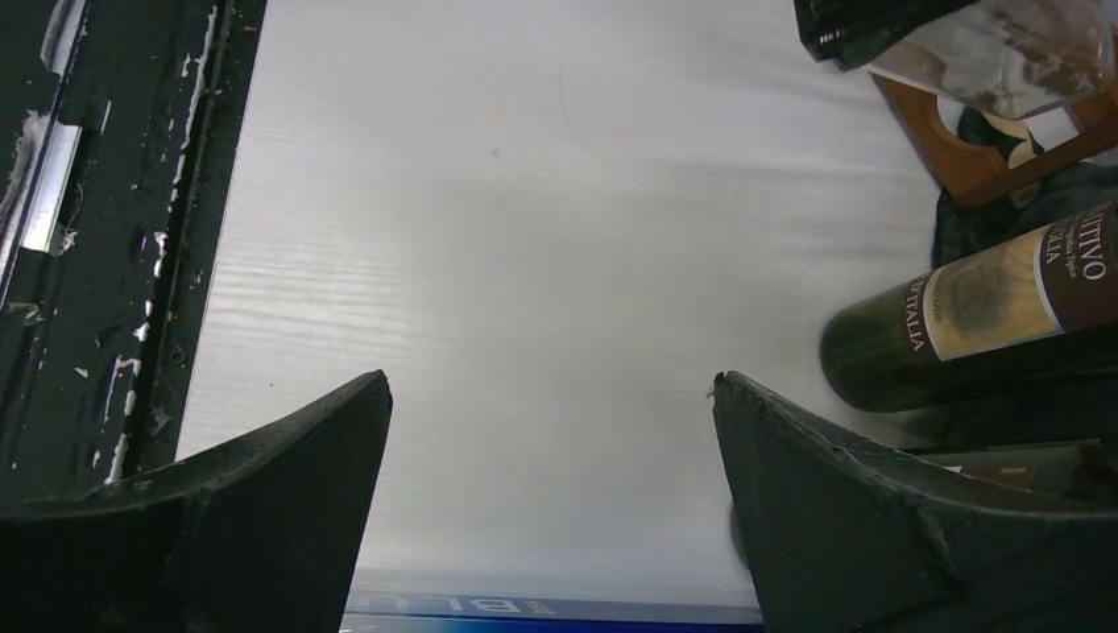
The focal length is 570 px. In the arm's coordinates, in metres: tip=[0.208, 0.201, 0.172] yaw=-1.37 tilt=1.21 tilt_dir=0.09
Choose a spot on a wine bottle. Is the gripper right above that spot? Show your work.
Wine bottle: at (1003, 322)
Where the gripper would land: (462, 441)
Gap right in the image: about 0.228 m
Gap up in the image: about 0.048 m
Image right, in the arm's axes = (cos(yaw), sin(yaw)) = (cos(-1.37), sin(-1.37)) = (0.199, -0.980)
Image up, in the arm's axes = (-sin(yaw), cos(yaw)) = (0.980, 0.199)
Move = gap right * image right + gap up * image up = 0.228 * (0.199, -0.980) + 0.048 * (0.980, 0.199) = (0.092, -0.214) m
New position = tip + move = (0.208, 0.201) + (0.092, -0.214) = (0.300, -0.013) m
Distance to move = sqrt(0.092^2 + (-0.214)^2) = 0.233 m
Lined up (within 0.02 m)? 0.233 >= 0.02, so no
